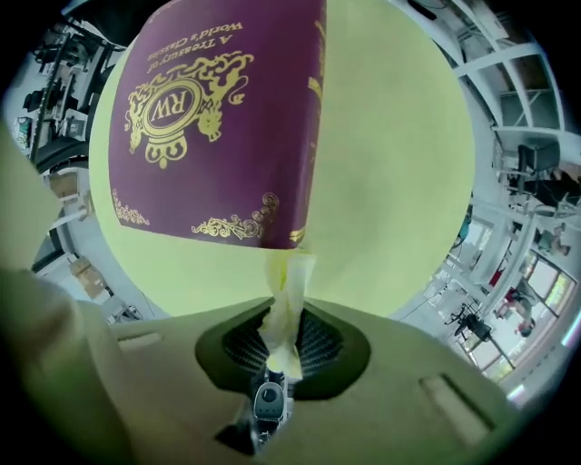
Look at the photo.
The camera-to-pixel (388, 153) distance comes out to 0.10 metres.
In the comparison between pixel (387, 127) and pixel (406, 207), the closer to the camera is pixel (387, 127).
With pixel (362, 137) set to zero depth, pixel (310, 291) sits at 0.06 metres.
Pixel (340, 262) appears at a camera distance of 0.14 metres.
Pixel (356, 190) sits 0.11 metres from the camera.
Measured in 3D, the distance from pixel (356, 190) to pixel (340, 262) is 0.08 metres.
